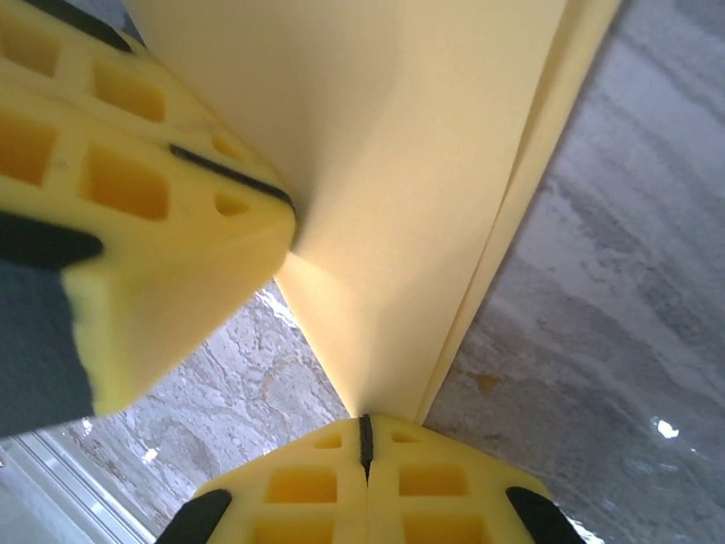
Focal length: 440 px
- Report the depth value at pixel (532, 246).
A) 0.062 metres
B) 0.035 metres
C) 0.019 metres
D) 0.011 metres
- A) 0.062 metres
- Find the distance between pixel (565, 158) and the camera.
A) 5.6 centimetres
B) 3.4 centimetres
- A) 5.6 centimetres
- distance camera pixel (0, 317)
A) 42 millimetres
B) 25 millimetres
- A) 42 millimetres
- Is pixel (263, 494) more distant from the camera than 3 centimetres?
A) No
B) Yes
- B) Yes
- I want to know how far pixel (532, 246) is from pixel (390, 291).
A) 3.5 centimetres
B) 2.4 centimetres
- B) 2.4 centimetres
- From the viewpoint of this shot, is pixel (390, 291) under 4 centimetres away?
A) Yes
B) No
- B) No
